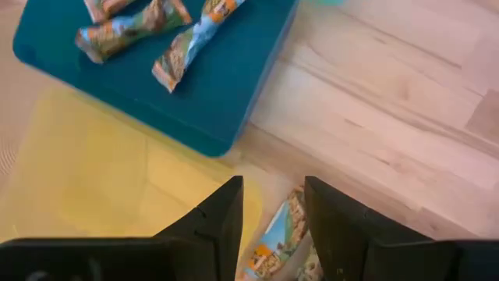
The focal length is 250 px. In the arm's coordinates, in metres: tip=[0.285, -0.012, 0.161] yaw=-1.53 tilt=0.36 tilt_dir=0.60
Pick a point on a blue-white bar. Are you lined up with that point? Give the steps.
Blue-white bar: at (274, 233)
Going straight down, the gripper lands at: (291, 150)
Gap right in the image ≈ -0.016 m
Gap up in the image ≈ -0.091 m
Image right, in the arm's axes = (cos(yaw), sin(yaw)) = (cos(-1.53), sin(-1.53)) = (0.041, -0.999)
Image up, in the arm's axes = (-sin(yaw), cos(yaw)) = (0.999, 0.041)
Move = gap right × image right + gap up × image up = -0.016 × (0.041, -0.999) + (-0.091) × (0.999, 0.041) = (-0.092, 0.012) m
Goal = tip + move = (0.285, -0.012) + (-0.092, 0.012) = (0.193, 0.000) m
Distance to move = √((-0.092)² + 0.012²) = 0.093 m
Lined up (within 0.02 m)? 0.093 ≥ 0.02, so no
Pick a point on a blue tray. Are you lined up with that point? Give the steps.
Blue tray: at (210, 97)
Going straight down, the gripper lands at: (291, 150)
Gap right in the image ≈ -0.094 m
Gap up in the image ≈ 0.060 m
Image right, in the arm's axes = (cos(yaw), sin(yaw)) = (cos(-1.53), sin(-1.53)) = (0.041, -0.999)
Image up, in the arm's axes = (-sin(yaw), cos(yaw)) = (0.999, 0.041)
Move = gap right × image right + gap up × image up = -0.094 × (0.041, -0.999) + 0.060 × (0.999, 0.041) = (0.056, 0.096) m
Goal = tip + move = (0.285, -0.012) + (0.056, 0.096) = (0.341, 0.084) m
Distance to move = √(0.056² + 0.096²) = 0.111 m
Lined up (within 0.02 m)? 0.111 ≥ 0.02, so no
